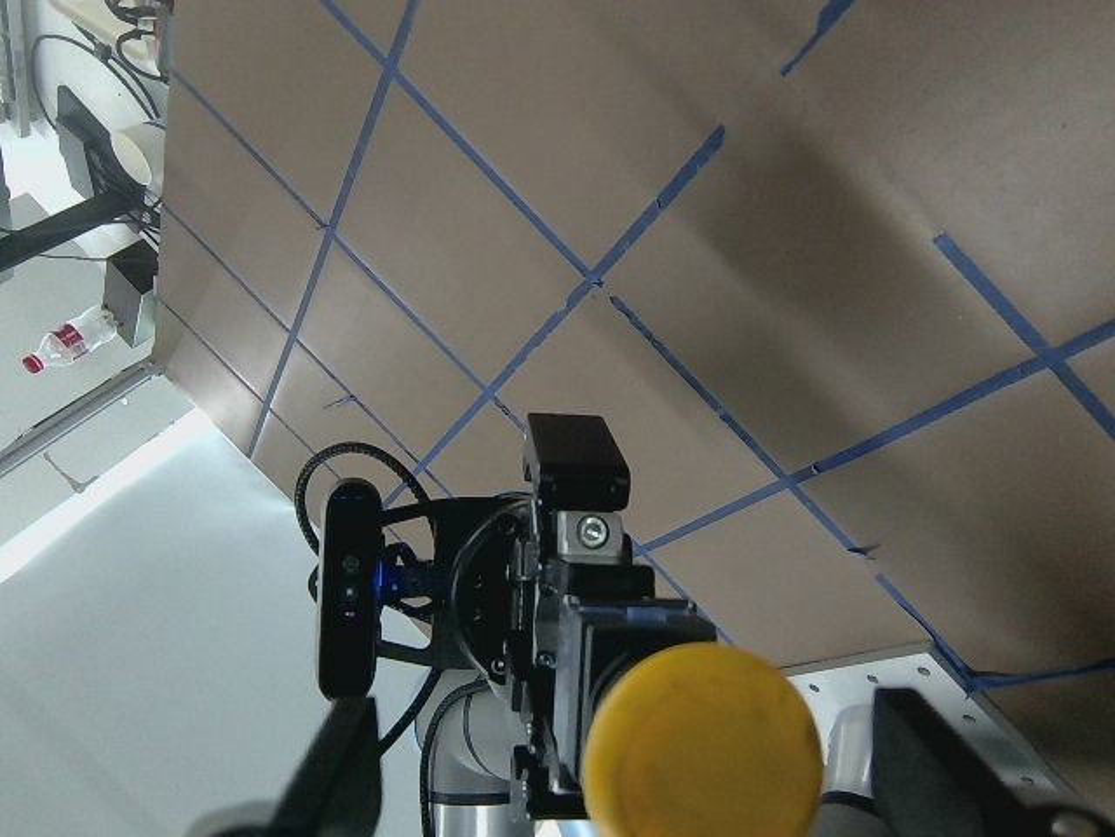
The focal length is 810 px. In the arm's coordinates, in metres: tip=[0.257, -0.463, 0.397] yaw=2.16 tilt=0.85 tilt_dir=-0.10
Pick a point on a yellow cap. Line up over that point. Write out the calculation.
Yellow cap: pixel (702, 748)
Spot straight below the gripper: (620, 710)
Error right in the picture: about 0.018 m
Error up in the picture: about 0.005 m (as if seen from straight overhead; perspective puts the point's pixel below the landing spot)
Picture right, in the arm's axes = (cos(yaw), sin(yaw)) = (cos(2.16), sin(2.16)) = (-0.556, 0.831)
Picture up, in the arm's axes = (-sin(yaw), cos(yaw)) = (-0.831, -0.556)
Move = error right * picture right + error up * picture up = 0.018 * (-0.556, 0.831) + 0.005 * (-0.831, -0.556) = (-0.014, 0.012) m
New position = tip + move = (0.257, -0.463) + (-0.014, 0.012) = (0.243, -0.451) m
Distance to move = sqrt((-0.014)^2 + 0.012^2) = 0.018 m
Lined up to begin with (within 0.02 m)? 0.018 < 0.02, so yes
